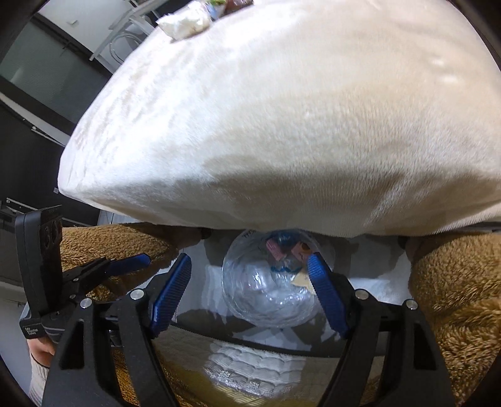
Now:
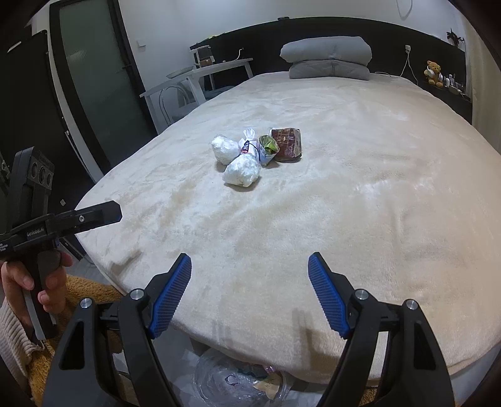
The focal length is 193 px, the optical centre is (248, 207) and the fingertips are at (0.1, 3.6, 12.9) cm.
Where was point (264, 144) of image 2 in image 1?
[210, 3]
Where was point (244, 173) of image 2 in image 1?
[192, 18]
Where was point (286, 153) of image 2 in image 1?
[236, 3]
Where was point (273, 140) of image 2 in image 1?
out of view
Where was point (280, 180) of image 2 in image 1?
[233, 18]
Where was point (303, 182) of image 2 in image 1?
[260, 13]
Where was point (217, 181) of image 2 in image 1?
[172, 46]
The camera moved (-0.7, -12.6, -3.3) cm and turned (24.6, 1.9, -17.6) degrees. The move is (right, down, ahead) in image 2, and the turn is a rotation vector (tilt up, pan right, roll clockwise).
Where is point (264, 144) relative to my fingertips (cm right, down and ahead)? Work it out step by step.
Match in image 1: (210, 3)
Lens distortion: too large to triangulate
Estimated depth ~ 32.4 cm
Right of the camera ~ 2.9 cm
Down from the camera ~ -11.1 cm
Offset = (right, down, depth) - fingertips = (2.9, -11.1, 32.4) - (0.1, 3.6, 12.9) = (2.8, -14.7, 19.5) cm
Would the fingertips close on that exact spot? no
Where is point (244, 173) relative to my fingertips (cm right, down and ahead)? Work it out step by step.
Match in image 1: (192, 18)
Lens distortion: too large to triangulate
Estimated depth ~ 27.7 cm
Right of the camera ~ -0.5 cm
Down from the camera ~ -5.1 cm
Offset = (right, down, depth) - fingertips = (-0.5, -5.1, 27.7) - (0.1, 3.6, 12.9) = (-0.6, -8.7, 14.8) cm
Would the fingertips close on that exact spot? no
